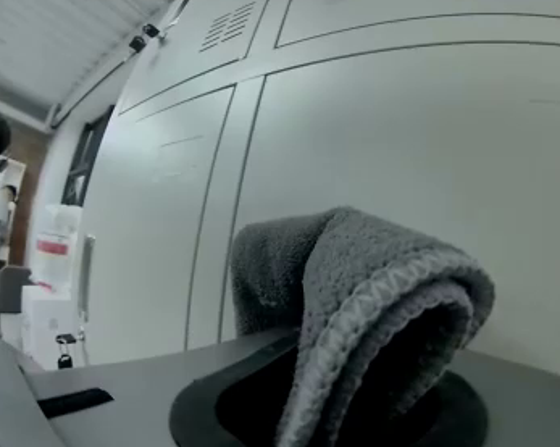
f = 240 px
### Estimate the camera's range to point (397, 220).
10.8 centimetres from the camera.

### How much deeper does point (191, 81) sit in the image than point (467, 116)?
14.0 centimetres, approximately.

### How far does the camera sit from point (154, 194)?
About 22.1 centimetres from the camera.

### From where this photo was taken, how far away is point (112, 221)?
Point (112, 221) sits about 26.1 centimetres away.

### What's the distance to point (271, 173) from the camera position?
Point (271, 173) sits about 15.2 centimetres away.

